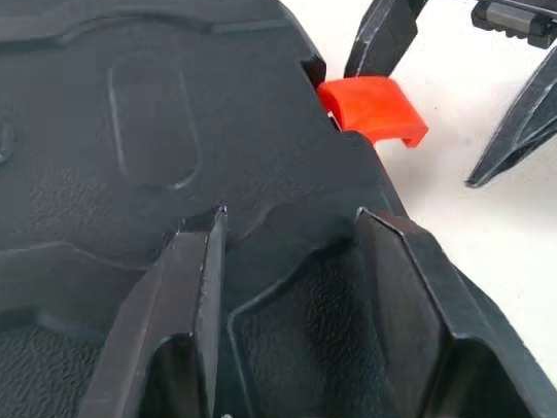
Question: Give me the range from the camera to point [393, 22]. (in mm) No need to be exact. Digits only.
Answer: 164

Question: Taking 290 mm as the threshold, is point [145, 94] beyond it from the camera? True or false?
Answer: false

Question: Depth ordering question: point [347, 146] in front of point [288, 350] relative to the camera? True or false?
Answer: false

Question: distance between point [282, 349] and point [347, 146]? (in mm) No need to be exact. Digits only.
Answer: 66

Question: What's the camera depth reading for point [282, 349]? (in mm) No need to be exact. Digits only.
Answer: 93

